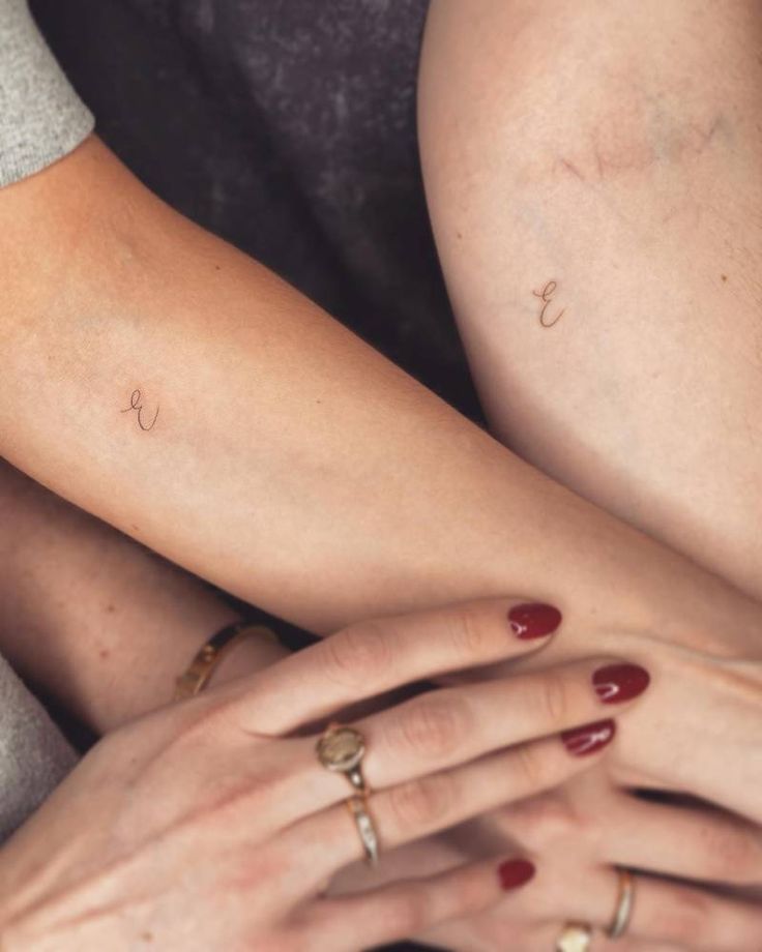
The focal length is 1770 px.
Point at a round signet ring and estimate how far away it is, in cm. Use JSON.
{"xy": [344, 753], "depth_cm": 37.1}
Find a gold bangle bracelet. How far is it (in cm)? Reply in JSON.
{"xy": [215, 656], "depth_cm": 44.2}
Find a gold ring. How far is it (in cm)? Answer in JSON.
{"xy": [364, 827], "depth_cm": 37.1}
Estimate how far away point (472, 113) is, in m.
0.41
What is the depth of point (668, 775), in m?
0.39
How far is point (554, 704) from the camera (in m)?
0.38
